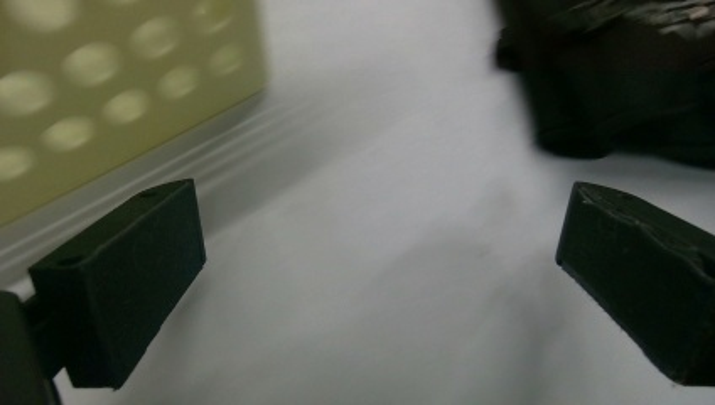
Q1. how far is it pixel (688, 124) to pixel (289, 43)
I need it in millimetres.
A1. 140

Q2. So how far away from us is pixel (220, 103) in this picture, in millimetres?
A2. 119

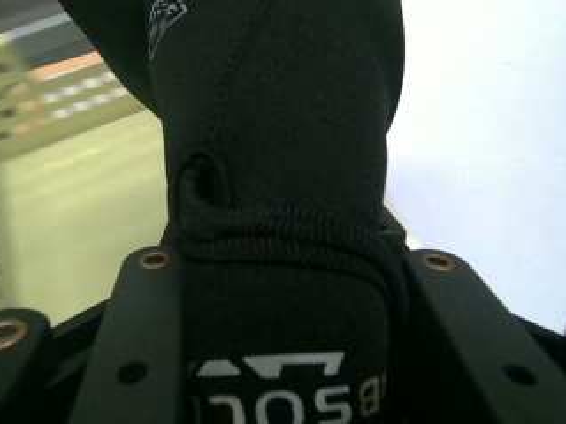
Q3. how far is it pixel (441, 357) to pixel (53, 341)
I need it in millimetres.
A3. 66

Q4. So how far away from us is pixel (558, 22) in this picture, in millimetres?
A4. 328

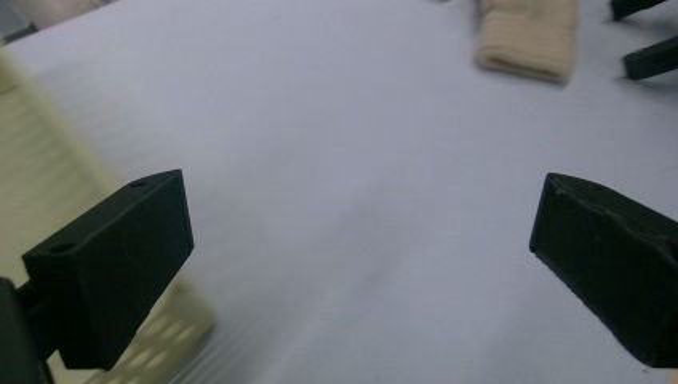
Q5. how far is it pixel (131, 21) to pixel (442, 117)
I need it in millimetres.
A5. 296

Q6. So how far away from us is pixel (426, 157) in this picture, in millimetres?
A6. 243

